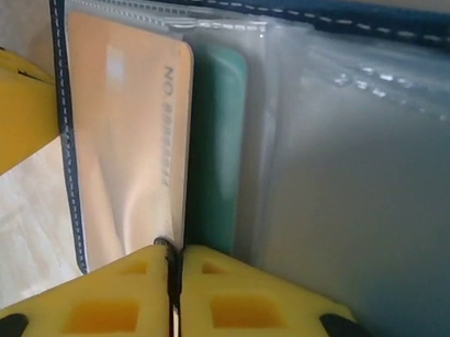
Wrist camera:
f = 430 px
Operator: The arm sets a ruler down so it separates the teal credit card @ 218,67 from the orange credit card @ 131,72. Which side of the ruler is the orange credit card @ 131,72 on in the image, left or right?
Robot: Left.
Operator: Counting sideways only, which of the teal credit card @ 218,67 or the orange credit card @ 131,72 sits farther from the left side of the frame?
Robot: The teal credit card.
